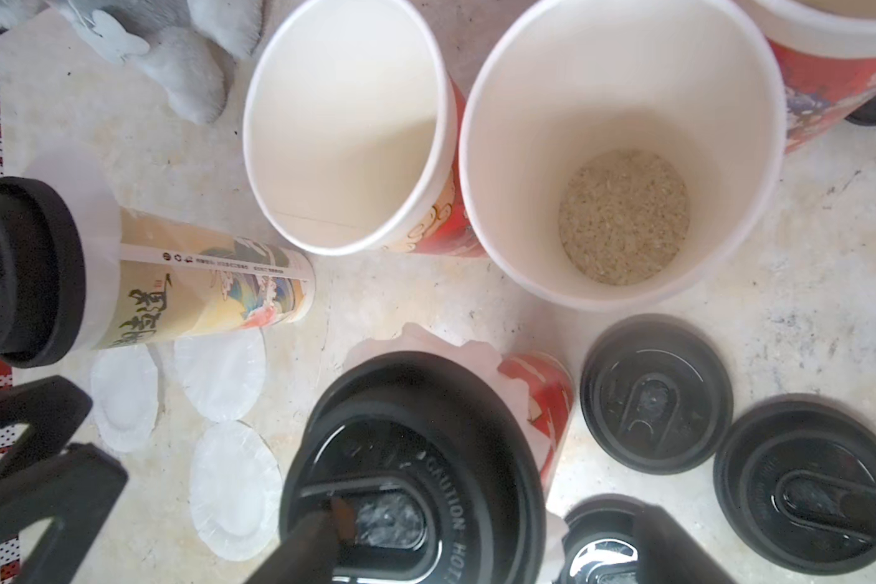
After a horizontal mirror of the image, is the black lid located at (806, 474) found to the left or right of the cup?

Left

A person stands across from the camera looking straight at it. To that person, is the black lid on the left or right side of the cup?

Left

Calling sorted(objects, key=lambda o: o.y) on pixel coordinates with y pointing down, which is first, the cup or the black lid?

The cup

